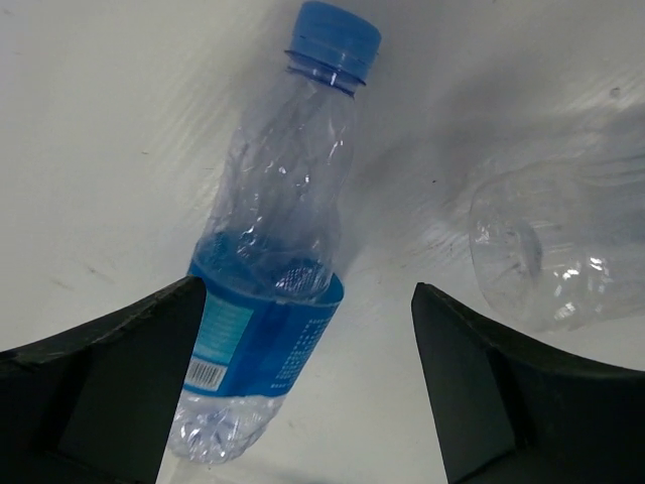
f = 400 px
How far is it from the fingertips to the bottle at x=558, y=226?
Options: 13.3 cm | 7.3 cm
13.3 cm

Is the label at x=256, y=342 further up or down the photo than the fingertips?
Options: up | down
down

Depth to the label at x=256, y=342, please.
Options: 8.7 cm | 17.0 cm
17.0 cm

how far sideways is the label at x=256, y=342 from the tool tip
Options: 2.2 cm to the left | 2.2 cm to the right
2.2 cm to the left

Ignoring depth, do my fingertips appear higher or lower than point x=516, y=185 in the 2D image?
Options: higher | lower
lower

